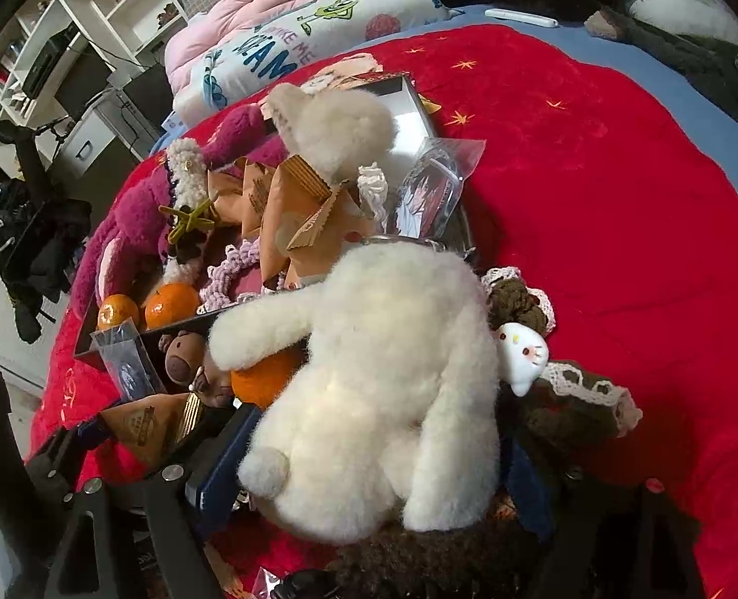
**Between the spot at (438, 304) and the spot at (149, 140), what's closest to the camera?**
The nearer to the camera, of the spot at (438, 304) and the spot at (149, 140), is the spot at (438, 304).

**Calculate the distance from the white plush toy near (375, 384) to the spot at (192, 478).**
The white plush toy near (375, 384) and the spot at (192, 478) sit about 5.5 cm from each other.

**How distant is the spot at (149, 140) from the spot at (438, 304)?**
The spot at (149, 140) lies at a distance from the spot at (438, 304) of about 136.0 cm.

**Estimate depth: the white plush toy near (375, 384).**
Relative to the camera, the white plush toy near (375, 384) sits at a depth of 7.5 cm.

